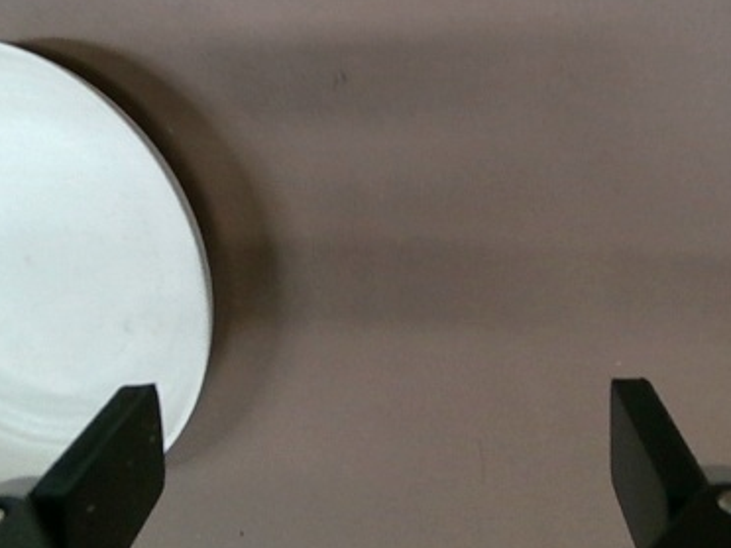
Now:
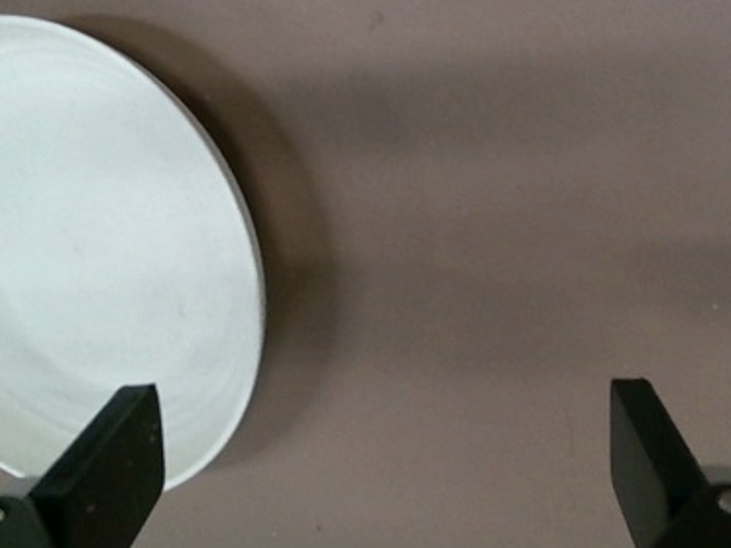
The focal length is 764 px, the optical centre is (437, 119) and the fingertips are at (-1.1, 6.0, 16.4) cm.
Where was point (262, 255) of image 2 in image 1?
[211, 275]
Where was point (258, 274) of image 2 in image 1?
[206, 292]
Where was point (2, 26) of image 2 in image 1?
out of view
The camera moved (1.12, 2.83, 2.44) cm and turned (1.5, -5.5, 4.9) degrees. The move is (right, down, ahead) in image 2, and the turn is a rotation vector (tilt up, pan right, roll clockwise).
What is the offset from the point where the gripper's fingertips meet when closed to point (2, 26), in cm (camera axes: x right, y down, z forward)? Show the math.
Same point in image 1: out of view, so can't triangulate
Depth ≈ 27.4 cm
Right of the camera ≈ -15.8 cm
Down from the camera ≈ -3.4 cm
From the fingertips = (right, down, depth) - fingertips = (-15.8, -3.4, 27.4) - (-1.1, 6.0, 16.4) = (-14.7, -9.4, 11.0) cm
Would the fingertips close on that exact spot? no
